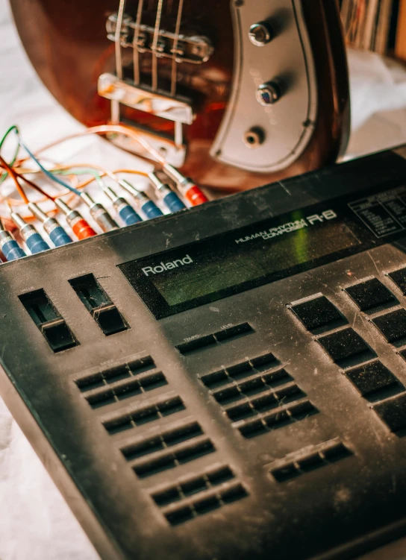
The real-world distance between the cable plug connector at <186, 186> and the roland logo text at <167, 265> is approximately 9.4 cm.
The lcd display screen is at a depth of 59.4 cm.
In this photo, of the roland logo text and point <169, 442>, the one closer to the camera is point <169, 442>.
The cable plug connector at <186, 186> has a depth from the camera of 66.7 cm.
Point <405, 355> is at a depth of 54.2 cm.
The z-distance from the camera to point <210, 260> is 59.3 cm.
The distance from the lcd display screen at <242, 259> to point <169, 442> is 13.3 cm.
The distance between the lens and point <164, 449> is 50.3 cm.
